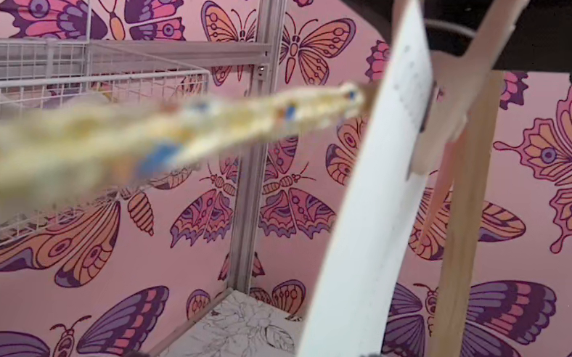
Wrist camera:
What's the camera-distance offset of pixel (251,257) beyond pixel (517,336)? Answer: 17.3 cm
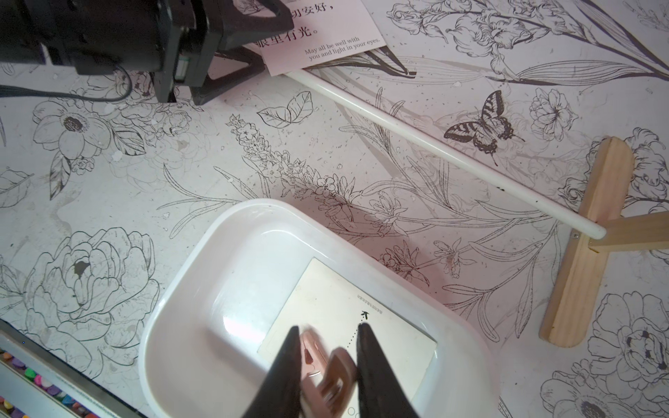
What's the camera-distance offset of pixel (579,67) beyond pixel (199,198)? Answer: 4.0 cm
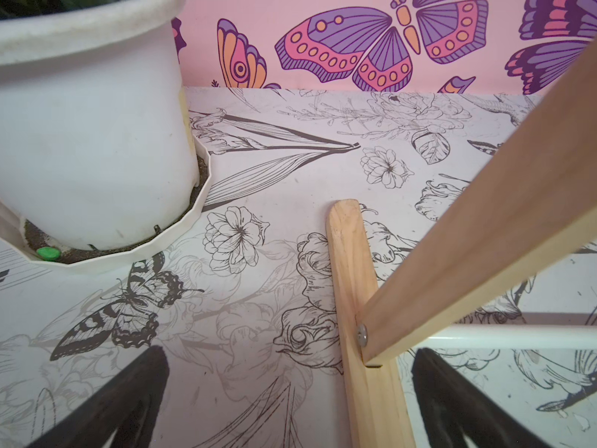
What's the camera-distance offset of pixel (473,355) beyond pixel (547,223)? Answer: 11.2 cm
